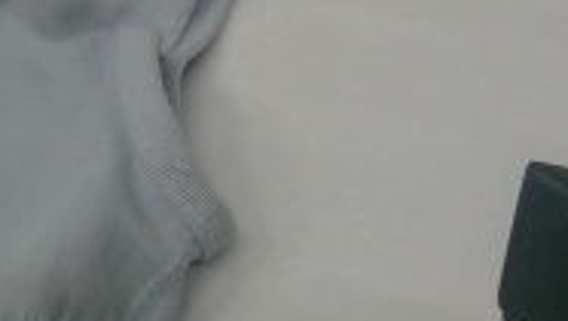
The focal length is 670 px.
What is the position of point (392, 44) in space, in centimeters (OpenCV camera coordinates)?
(4.0, -4.4, 26.6)

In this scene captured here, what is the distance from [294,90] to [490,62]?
0.233 ft

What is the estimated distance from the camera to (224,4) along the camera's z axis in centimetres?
28.0

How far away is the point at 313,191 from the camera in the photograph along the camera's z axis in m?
0.217

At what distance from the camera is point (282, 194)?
0.709 ft

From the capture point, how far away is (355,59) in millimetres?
260

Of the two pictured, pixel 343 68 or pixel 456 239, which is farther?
pixel 343 68

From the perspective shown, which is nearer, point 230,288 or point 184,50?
point 230,288

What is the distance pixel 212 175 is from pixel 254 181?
0.57 inches

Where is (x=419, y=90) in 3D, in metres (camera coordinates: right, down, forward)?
(0.046, -0.025, 0.249)

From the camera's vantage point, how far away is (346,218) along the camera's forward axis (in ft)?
0.691

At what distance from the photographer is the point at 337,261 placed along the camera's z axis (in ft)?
0.655

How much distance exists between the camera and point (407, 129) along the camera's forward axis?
9.28 inches

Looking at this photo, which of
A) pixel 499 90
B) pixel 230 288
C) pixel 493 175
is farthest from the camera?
pixel 499 90

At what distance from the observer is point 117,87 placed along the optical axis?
0.215m

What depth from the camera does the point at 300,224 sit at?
0.208 meters

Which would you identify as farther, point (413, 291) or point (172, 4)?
point (172, 4)

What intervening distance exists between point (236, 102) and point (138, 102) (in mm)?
46

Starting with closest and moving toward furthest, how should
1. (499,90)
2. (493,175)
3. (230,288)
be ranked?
(230,288) → (493,175) → (499,90)

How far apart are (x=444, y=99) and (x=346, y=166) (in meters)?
0.047

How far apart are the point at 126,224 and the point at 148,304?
2.4 cm

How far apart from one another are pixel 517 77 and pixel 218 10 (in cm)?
11.5

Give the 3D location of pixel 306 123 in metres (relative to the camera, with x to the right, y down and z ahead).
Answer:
(0.007, -0.013, 0.237)
